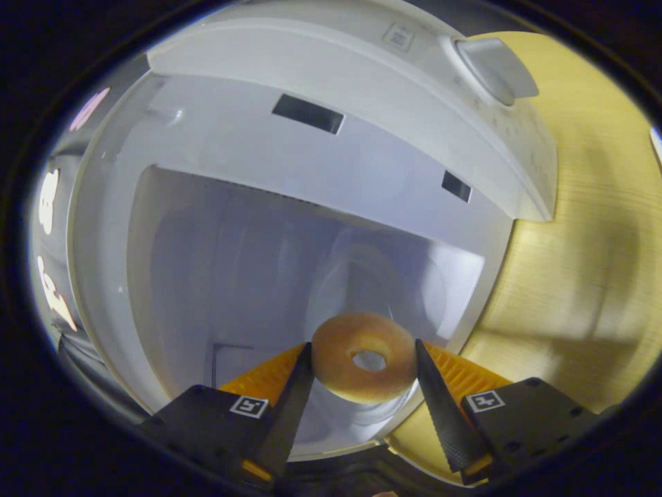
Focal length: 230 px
Am I right that point (221, 268) is closer to the camera than point (319, 255), or not?
1) No 2) Yes
Answer: 2
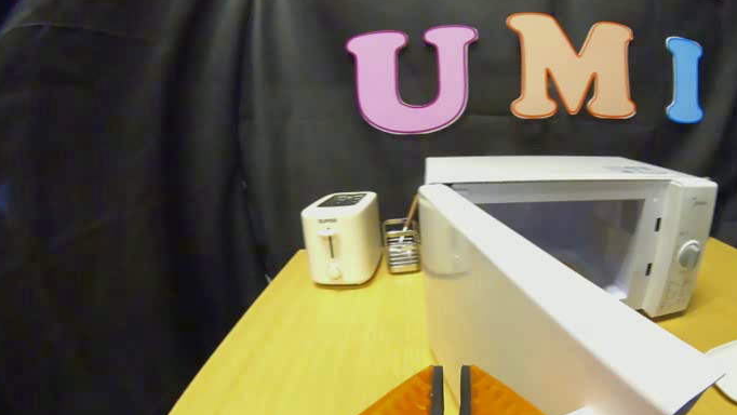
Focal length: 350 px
Am I right that point (626, 54) is closer to the camera than point (642, 260), or not?
1) Yes 2) No
Answer: 2
